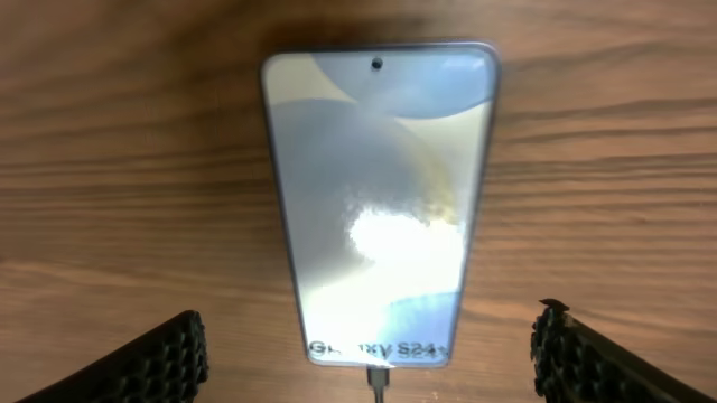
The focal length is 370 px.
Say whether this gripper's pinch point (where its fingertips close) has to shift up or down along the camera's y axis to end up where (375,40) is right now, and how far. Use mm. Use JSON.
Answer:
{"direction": "up", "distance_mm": 85}

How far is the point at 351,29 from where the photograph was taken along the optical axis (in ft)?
0.376

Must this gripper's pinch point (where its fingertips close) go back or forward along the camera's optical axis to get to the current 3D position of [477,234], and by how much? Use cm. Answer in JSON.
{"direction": "forward", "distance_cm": 6.0}

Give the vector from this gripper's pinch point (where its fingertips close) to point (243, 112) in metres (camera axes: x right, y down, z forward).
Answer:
(-0.041, -0.066, 0.035)

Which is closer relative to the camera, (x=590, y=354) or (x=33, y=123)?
(x=590, y=354)

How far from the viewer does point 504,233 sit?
0.155m

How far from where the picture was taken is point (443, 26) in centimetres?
11.3

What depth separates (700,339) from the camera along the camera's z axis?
0.186 m

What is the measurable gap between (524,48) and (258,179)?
0.106 meters

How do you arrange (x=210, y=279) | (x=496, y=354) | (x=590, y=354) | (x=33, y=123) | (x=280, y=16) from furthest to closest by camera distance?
1. (x=496, y=354)
2. (x=210, y=279)
3. (x=33, y=123)
4. (x=280, y=16)
5. (x=590, y=354)

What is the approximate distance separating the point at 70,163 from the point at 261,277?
9.1 centimetres

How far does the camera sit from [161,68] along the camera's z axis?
0.403 ft

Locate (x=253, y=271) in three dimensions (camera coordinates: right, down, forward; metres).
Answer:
(-0.050, 0.032, 0.171)

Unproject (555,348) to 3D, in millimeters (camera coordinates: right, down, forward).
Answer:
(43, 33, 80)

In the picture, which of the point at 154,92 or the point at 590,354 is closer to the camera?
the point at 590,354

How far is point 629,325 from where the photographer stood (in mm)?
182

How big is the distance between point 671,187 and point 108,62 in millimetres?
212

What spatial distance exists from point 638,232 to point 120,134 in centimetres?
21.2

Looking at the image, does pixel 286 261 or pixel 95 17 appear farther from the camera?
pixel 286 261

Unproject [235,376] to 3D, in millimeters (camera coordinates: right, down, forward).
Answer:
(-75, 105, 218)

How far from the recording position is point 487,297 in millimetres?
175

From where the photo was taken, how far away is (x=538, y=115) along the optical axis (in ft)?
0.418

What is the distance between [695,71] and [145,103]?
0.614 ft

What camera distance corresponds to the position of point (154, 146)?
0.454 feet

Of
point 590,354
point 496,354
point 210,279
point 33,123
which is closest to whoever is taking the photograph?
point 590,354

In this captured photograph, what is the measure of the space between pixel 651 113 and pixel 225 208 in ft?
0.536

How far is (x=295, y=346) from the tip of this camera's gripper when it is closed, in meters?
0.120
